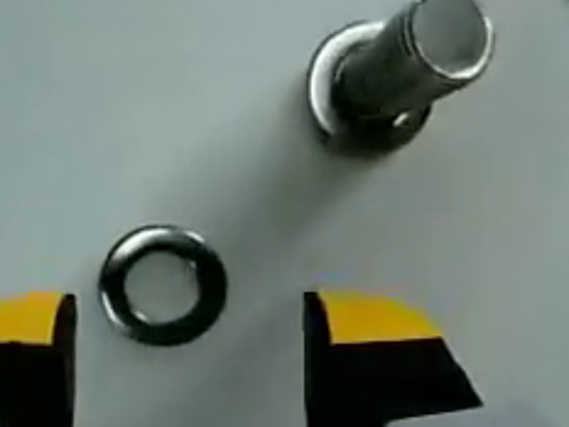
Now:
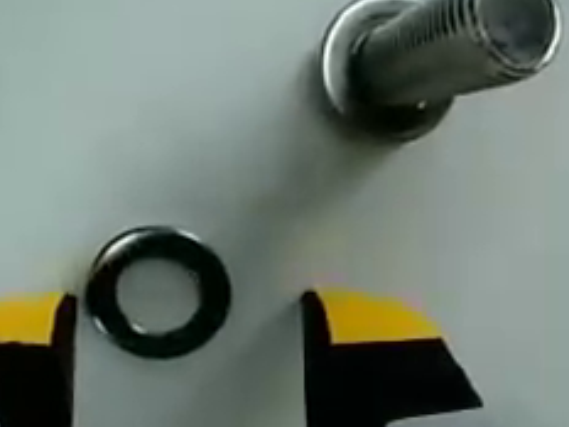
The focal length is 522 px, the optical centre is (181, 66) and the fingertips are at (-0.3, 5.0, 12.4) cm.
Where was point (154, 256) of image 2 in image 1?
[159, 252]
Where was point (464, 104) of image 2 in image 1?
[439, 117]
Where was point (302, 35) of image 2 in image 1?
[297, 57]
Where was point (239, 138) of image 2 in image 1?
[239, 149]
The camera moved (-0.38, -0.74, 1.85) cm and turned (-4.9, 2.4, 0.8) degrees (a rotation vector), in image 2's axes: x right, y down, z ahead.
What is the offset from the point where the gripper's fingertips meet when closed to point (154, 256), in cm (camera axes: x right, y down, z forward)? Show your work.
In image 1: (159, 252)
Lens distortion: small
With the camera's turn undone = (159, 252) rotated by (4.9, -2.4, -0.8) degrees = (140, 204)
Disparity in y = 204 - 256 = -52 px
Pixels from centre = 204 - 66 = 138 px
Depth = (focal length * move down - pixels from centre * move ahead) / disparity = (522 * (-0.74) - 138 * 1.85) / (-52) = (-386.28 - 255.3) / (-52) = -641.58 / (-52) = 12.3 cm
Right of the camera ≈ -0.7 cm
Down from the camera ≈ 4.7 cm
From the fingertips = (right, down, depth) - fingertips = (-0.7, 4.7, 12.3) - (-0.3, 5.0, 12.4) = (-0.4, -0.3, -0.1) cm
Between the fingers? yes
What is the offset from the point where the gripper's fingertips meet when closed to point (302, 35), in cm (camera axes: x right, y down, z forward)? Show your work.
In image 1: (297, 57)
Lens distortion: small
With the camera's turn undone = (297, 57) rotated by (4.9, -2.4, -0.8) degrees = (274, 11)
Disparity in x = 274 - 302 = -28 px
Pixels from centre = 274 - 181 = 93 px
Depth = (focal length * move right - pixels from centre * move ahead) / disparity = (522 * (-0.38) - 93 * 1.85) / (-28) = (-198.36 - 172.05) / (-28) = -370.41 / (-28) = 13.2 cm
Right of the camera = (x - centre x) * depth / focal length = (302 - 181) * 13.2 / 522 = 3.1 cm
Down from the camera = (y - centre y) * depth / focal length = (35 - 66) * 13.2 / 522 = -0.8 cm
From the fingertips = (right, down, depth) - fingertips = (3.1, -0.8, 13.2) - (-0.3, 5.0, 12.4) = (3.4, -5.8, 0.8) cm
Between the fingers? no
